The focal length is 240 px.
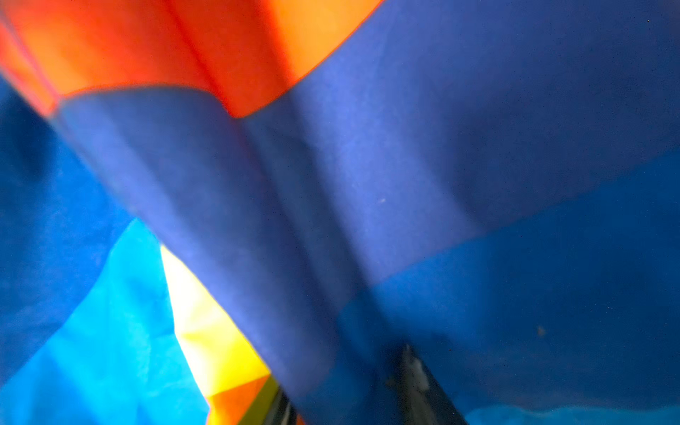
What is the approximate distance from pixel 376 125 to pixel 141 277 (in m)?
0.10

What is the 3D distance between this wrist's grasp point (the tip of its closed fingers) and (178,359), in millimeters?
61

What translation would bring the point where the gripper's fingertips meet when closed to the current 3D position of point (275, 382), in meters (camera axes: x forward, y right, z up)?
(-0.021, -0.020, 0.004)

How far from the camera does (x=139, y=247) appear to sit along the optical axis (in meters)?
0.09

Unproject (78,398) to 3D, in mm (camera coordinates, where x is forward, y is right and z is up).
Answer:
(87, -97, -61)

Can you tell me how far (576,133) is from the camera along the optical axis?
7.3 cm

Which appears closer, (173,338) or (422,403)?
(422,403)

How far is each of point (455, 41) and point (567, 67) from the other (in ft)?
0.11

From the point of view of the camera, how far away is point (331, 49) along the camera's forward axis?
0.07m

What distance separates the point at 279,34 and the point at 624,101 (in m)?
0.10

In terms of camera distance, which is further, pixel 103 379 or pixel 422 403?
pixel 103 379

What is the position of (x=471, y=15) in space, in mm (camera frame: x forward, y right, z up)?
(66, 35, 53)

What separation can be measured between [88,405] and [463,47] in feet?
0.56

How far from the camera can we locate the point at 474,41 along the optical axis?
6.8 cm

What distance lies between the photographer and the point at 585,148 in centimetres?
7.4

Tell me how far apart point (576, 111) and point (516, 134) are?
1.8 centimetres

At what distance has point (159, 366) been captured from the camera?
0.09 m

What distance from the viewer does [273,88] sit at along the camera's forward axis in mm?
72

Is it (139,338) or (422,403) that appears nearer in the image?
(422,403)

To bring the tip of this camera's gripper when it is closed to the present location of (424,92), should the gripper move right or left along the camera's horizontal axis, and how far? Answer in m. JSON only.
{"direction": "right", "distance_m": 0.025}

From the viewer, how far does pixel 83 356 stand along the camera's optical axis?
0.09 meters

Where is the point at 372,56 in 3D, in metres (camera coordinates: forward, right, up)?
(0.069, 0.008, 0.044)

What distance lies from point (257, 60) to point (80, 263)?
9.1 centimetres

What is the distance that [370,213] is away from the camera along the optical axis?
0.258 ft
